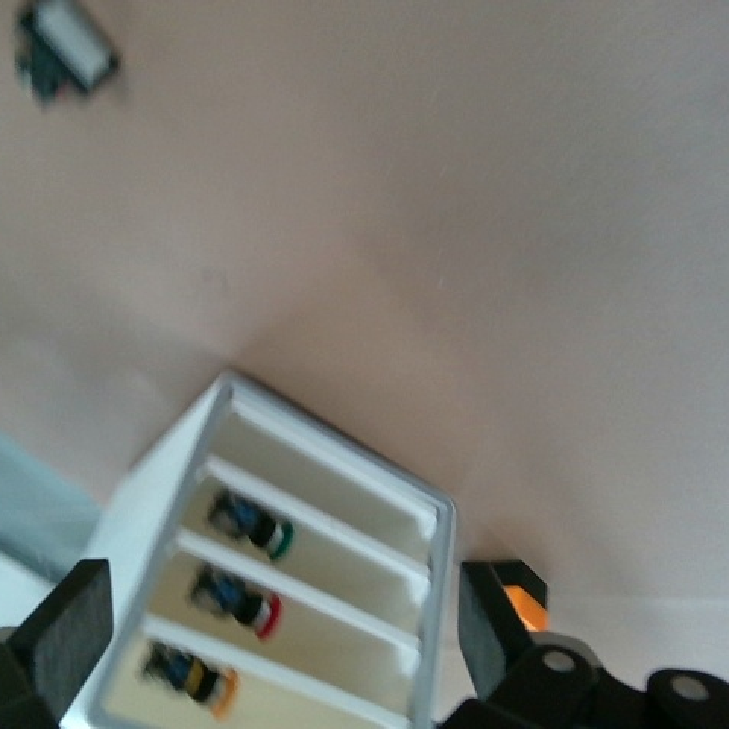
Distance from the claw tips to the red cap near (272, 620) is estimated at 38.2 cm.
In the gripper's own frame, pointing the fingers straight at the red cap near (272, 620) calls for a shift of 3.4 cm left and 18.5 cm down.
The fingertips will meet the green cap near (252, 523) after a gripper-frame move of 5.3 cm left, 10.7 cm down and 35.8 cm forward.
